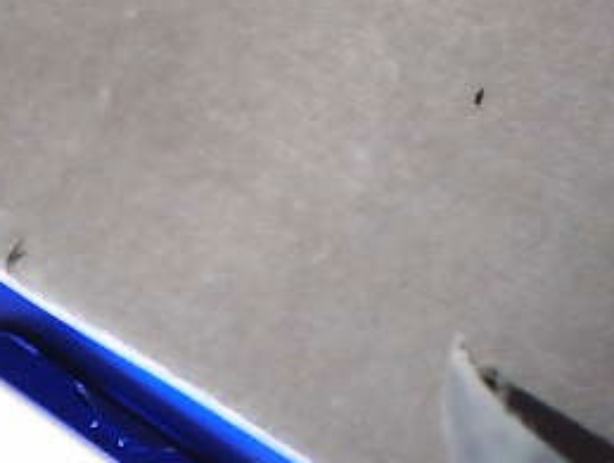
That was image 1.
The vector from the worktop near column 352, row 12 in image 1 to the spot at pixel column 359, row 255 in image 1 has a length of 3in.
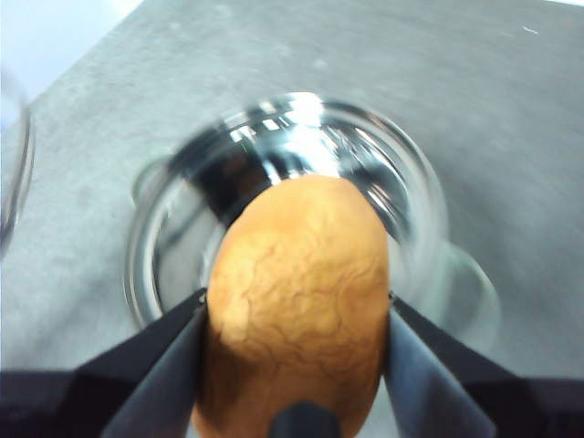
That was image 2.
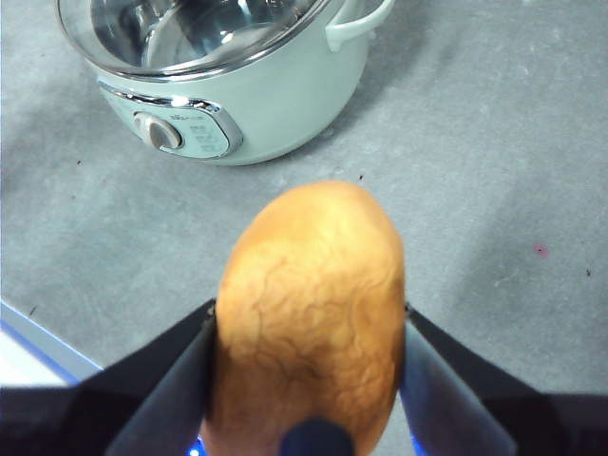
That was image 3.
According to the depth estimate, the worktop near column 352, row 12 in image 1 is 14in from the camera.
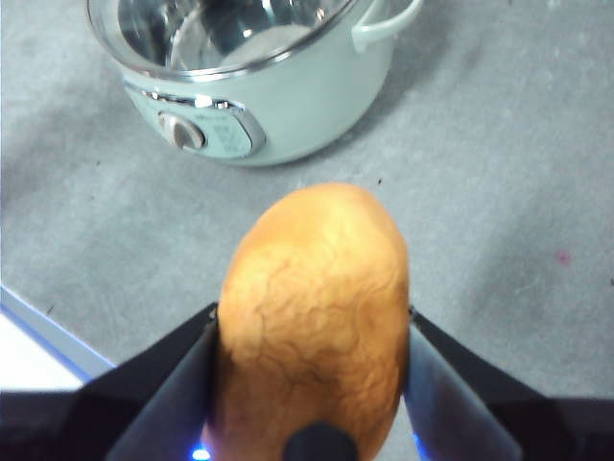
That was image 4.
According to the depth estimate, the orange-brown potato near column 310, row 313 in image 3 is 4in from the camera.
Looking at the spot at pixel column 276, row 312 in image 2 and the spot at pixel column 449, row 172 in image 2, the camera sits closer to the spot at pixel column 276, row 312 in image 2.
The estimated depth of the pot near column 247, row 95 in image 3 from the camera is 12in.
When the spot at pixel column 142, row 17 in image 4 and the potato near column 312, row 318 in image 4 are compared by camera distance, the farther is the spot at pixel column 142, row 17 in image 4.
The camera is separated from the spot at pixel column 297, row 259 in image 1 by 14in.
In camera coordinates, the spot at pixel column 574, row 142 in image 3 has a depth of 15in.
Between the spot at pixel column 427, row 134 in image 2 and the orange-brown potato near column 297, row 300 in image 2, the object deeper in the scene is the spot at pixel column 427, row 134 in image 2.
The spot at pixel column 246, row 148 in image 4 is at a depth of 14in.
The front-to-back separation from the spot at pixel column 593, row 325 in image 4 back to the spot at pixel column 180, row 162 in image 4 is 5in.
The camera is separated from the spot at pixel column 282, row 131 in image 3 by 14in.
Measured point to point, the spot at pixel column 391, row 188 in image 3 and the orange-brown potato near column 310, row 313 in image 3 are 12in apart.
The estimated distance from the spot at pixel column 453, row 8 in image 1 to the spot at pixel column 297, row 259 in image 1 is 4in.
